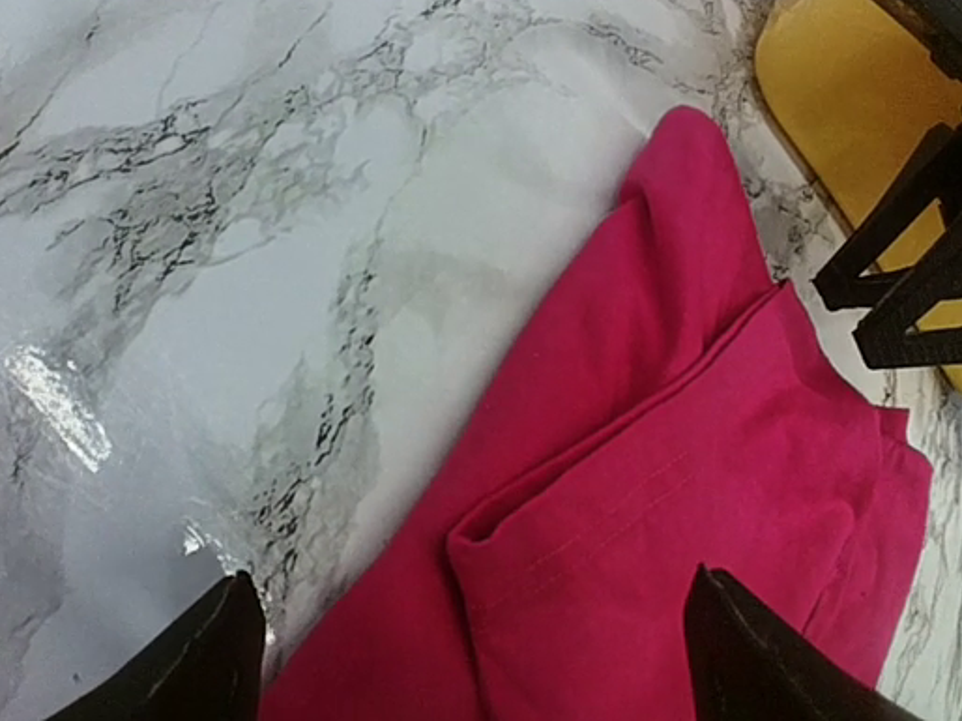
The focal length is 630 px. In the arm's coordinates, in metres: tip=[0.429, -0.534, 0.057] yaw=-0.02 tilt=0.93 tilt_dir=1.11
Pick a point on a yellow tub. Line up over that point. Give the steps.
Yellow tub: at (854, 88)
Where the gripper would land: (395, 594)
Error right in the image ≈ 0.198 m
Error up in the image ≈ 0.187 m
Image right, in the arm's axes = (cos(yaw), sin(yaw)) = (cos(-0.02), sin(-0.02)) = (1.000, -0.020)
Image up, in the arm's axes = (-sin(yaw), cos(yaw)) = (0.020, 1.000)
Move = error right × image right + error up × image up = 0.198 × (1.000, -0.020) + 0.187 × (0.020, 1.000) = (0.202, 0.183) m
New position = tip + move = (0.429, -0.534) + (0.202, 0.183) = (0.631, -0.351) m
Length of the move = √(0.202² + 0.183²) = 0.273 m
Lined up already (within 0.02 m)? 0.273 ≥ 0.02, so no
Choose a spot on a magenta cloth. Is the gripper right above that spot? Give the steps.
Magenta cloth: at (667, 426)
Where the gripper would land: (395, 594)
Error right in the image ≈ 0.068 m
Error up in the image ≈ 0.037 m
Image right, in the arm's axes = (cos(yaw), sin(yaw)) = (cos(-0.02), sin(-0.02)) = (1.000, -0.020)
Image up, in the arm's axes = (-sin(yaw), cos(yaw)) = (0.020, 1.000)
Move = error right × image right + error up × image up = 0.068 × (1.000, -0.020) + 0.037 × (0.020, 1.000) = (0.069, 0.036) m
New position = tip + move = (0.429, -0.534) + (0.069, 0.036) = (0.498, -0.498) m
Length of the move = √(0.069² + 0.036²) = 0.078 m
Lined up (within 0.02 m)? 0.078 ≥ 0.02, so no
